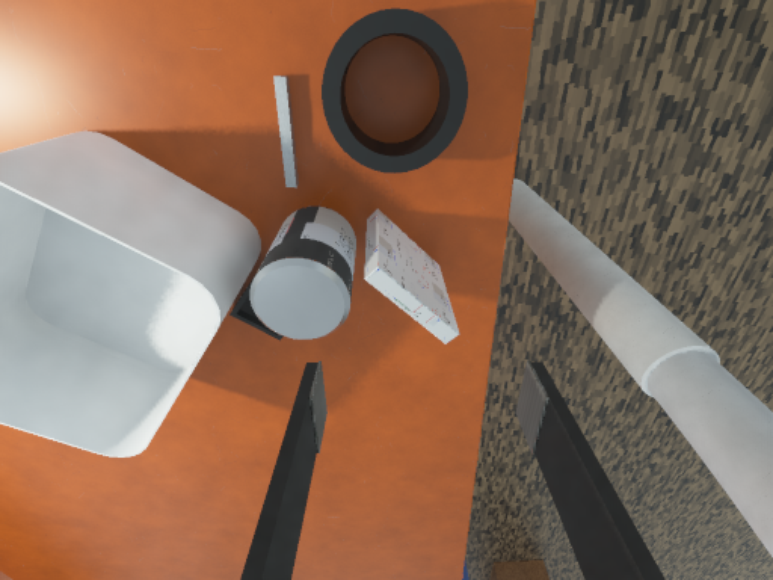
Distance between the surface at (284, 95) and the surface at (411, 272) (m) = 0.168 meters
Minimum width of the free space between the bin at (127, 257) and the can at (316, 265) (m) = 0.019 meters
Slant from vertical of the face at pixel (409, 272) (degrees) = 0 deg
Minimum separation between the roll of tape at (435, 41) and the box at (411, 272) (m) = 0.046 meters
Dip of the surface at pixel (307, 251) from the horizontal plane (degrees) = 89 deg
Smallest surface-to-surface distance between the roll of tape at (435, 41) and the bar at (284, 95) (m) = 0.031 meters
